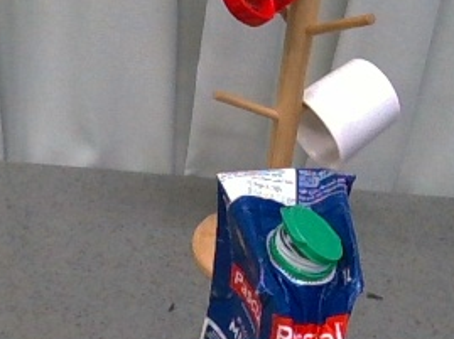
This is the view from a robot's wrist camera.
- Quick check: width of the cup at (351, 103)? Report lengths in cm. Digits only.
= 6.1
- What's your best estimate of how long the cup at (351, 103) is? Report lengths in cm. Digits only.
= 8.6
